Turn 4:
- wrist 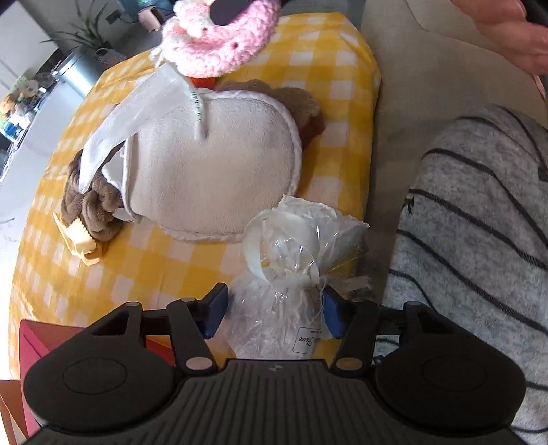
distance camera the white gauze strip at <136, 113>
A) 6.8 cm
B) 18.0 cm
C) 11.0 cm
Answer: B) 18.0 cm
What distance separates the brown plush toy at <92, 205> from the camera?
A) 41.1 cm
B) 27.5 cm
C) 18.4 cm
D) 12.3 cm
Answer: C) 18.4 cm
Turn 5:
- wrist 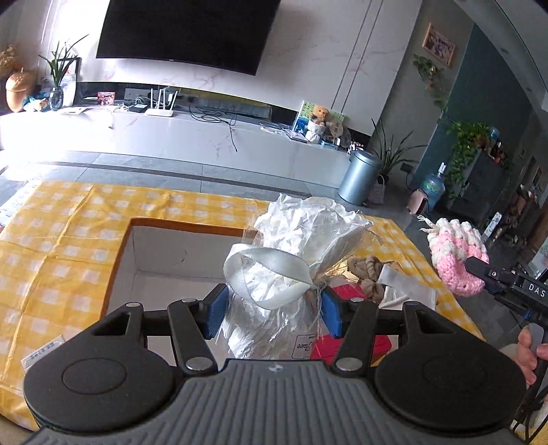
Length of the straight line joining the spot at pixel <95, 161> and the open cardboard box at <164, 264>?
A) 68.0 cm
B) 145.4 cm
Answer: B) 145.4 cm
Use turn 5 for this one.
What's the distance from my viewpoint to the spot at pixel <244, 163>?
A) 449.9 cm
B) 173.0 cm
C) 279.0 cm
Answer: B) 173.0 cm
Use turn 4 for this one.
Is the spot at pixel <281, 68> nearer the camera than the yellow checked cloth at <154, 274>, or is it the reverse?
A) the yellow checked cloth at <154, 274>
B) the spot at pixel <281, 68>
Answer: A) the yellow checked cloth at <154, 274>
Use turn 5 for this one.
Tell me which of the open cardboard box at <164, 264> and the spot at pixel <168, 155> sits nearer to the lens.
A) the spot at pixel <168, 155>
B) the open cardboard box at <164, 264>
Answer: B) the open cardboard box at <164, 264>
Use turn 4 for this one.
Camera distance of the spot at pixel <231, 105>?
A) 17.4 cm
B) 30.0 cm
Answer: A) 17.4 cm
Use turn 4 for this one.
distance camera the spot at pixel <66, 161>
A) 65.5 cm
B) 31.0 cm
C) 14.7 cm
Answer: B) 31.0 cm
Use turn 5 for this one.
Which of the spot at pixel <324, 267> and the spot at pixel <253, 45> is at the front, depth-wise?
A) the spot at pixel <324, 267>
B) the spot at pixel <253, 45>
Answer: A) the spot at pixel <324, 267>
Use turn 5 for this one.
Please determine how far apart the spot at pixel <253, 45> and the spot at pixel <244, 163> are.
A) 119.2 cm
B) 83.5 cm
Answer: B) 83.5 cm
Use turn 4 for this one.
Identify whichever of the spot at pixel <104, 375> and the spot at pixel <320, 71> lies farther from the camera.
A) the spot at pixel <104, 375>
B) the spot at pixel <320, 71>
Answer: B) the spot at pixel <320, 71>
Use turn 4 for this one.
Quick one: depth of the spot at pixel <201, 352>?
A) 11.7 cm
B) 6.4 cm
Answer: B) 6.4 cm
